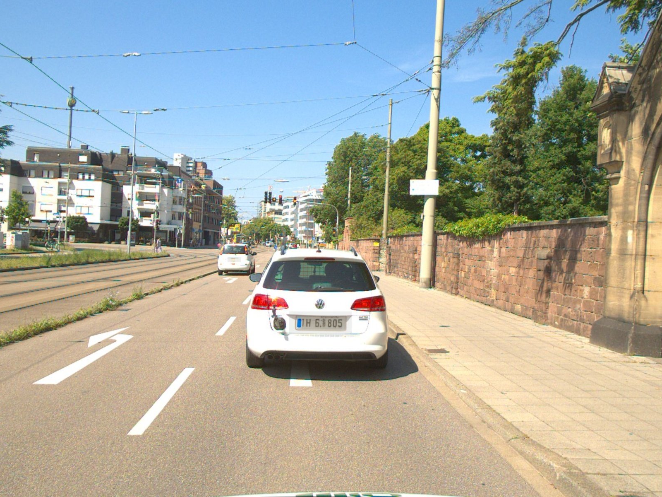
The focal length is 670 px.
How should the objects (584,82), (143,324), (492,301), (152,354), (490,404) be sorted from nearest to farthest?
(490,404) < (152,354) < (584,82) < (143,324) < (492,301)

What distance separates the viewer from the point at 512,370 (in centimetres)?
809

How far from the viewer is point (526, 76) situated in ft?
35.8

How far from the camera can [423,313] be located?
46.5 feet

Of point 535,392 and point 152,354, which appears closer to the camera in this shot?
point 535,392

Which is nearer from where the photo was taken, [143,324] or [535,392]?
[535,392]

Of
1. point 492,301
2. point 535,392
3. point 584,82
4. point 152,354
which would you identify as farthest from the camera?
point 492,301

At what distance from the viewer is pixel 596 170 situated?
1107cm

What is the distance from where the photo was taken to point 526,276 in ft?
47.1

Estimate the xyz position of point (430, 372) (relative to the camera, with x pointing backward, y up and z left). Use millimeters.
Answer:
(-8201, -1438, -1219)

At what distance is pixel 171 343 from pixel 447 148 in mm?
59383

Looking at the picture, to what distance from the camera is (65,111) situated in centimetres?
2280

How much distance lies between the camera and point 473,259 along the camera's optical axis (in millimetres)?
18992

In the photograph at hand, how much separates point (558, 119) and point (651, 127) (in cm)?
4663

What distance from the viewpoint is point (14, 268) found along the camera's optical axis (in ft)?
85.8

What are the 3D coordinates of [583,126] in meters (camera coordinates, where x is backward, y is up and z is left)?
(-11.36, 1.96, -4.25)

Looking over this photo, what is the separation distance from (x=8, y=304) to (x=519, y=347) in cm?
1066

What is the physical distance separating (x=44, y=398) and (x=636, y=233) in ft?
28.2

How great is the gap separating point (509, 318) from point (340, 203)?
61444 millimetres

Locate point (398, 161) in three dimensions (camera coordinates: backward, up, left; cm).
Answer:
(-6374, 785, -644)

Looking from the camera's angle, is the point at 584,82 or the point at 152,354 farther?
the point at 584,82

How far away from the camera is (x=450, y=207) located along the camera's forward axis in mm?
62317

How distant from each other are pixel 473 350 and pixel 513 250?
635 centimetres
